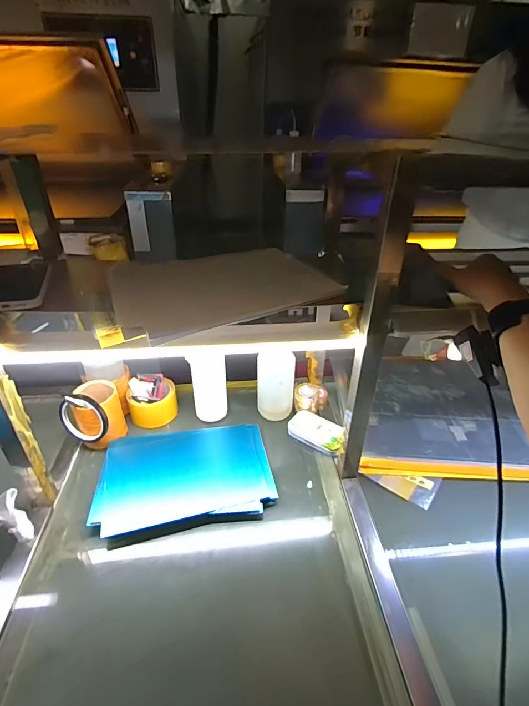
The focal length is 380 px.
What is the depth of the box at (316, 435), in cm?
72.6
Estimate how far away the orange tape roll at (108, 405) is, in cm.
69.3
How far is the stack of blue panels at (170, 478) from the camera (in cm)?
64.7
